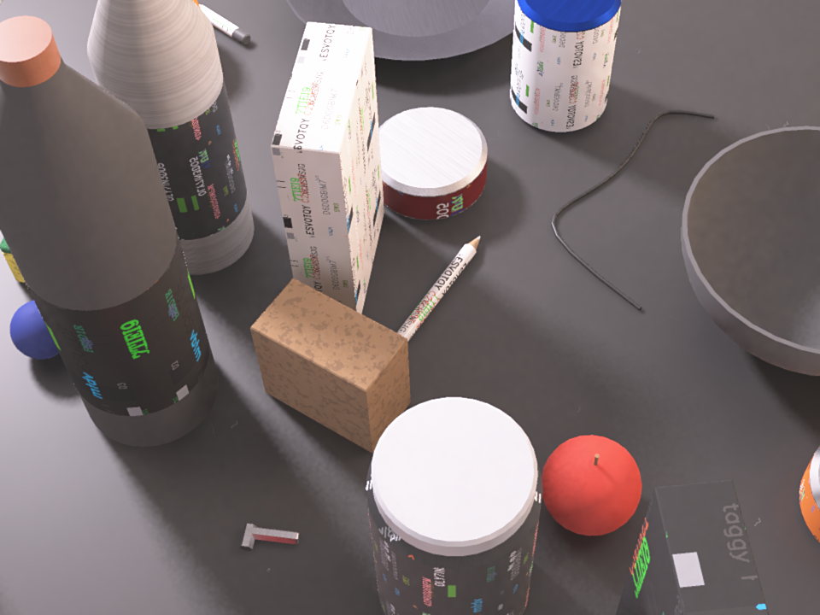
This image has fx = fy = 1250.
Question: For this image, determine the depth of the box at column 331, row 162. (in centimetres) Round it. Say it as you would aloud.
Answer: Seventy-one centimetres.

Question: Which is nearer to us in this shot, the can at column 563, row 61 or pixel column 66, row 254?
Answer: Pixel column 66, row 254.

Question: Pick the nearer of pixel column 421, row 538 and pixel column 111, row 360.
Answer: Pixel column 421, row 538.

